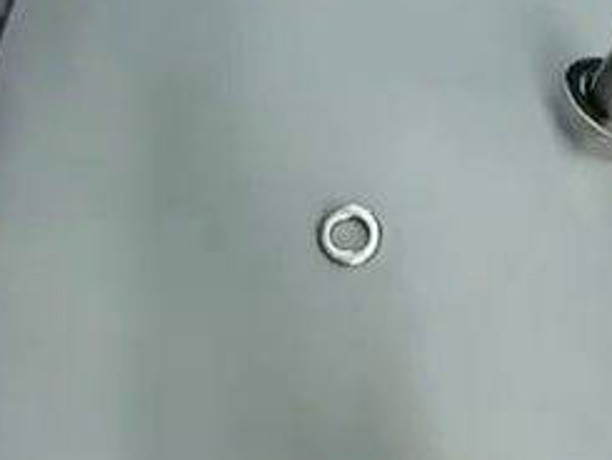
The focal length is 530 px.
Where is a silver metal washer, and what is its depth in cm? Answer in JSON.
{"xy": [345, 256], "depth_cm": 15.3}
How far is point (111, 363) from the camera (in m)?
0.147
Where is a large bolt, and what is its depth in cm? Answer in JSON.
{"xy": [608, 91], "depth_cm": 14.2}
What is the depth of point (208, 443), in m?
0.140
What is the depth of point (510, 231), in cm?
15.6
